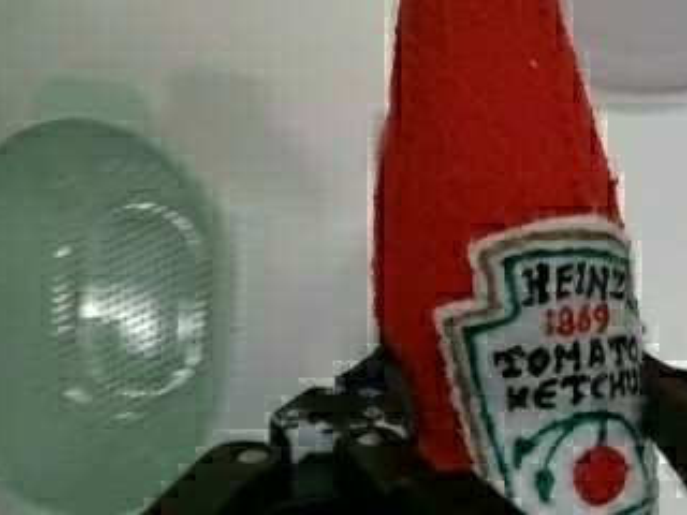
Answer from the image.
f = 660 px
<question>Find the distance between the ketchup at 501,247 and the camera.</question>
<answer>around 14.3 cm</answer>
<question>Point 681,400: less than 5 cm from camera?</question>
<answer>no</answer>
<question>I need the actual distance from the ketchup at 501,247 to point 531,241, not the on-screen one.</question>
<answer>around 0.7 cm</answer>
